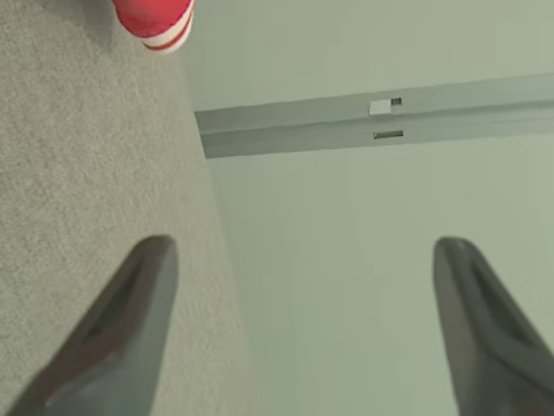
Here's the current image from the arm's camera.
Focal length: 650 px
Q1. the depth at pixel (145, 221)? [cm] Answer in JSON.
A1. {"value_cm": 31.5}

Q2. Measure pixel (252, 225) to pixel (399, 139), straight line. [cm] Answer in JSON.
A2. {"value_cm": 20.8}

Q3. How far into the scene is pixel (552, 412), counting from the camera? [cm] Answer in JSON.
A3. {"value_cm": 7.6}

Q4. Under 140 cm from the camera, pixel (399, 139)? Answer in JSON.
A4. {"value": true}

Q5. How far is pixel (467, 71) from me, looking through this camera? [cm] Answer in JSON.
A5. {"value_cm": 66.5}

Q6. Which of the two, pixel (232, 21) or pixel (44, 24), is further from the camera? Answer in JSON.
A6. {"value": "pixel (232, 21)"}

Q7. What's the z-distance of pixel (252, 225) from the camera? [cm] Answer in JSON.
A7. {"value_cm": 79.2}

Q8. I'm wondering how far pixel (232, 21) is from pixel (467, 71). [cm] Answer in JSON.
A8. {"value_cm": 24.9}

